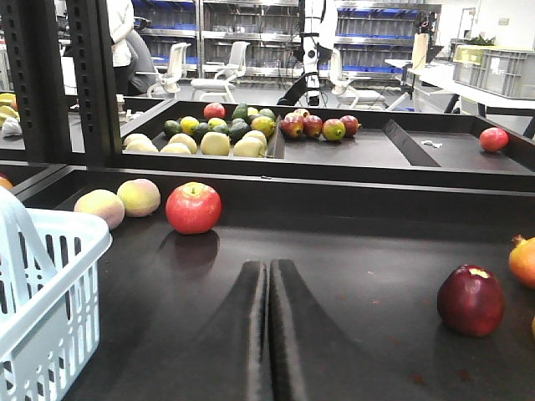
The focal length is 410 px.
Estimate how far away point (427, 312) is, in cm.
56.9
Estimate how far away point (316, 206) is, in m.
0.852
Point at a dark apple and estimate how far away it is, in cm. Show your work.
Location: (470, 300)
Edge pixels: (457, 331), (487, 270)
Span in pixels = √((487 − 457)² + (331 − 270)²) = 68 px
True span ≈ 8.5 cm
Depth = focal length × true span / span in pixels = 410 × 8.5 / 68 = 51.2 cm
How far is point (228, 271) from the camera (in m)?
0.646
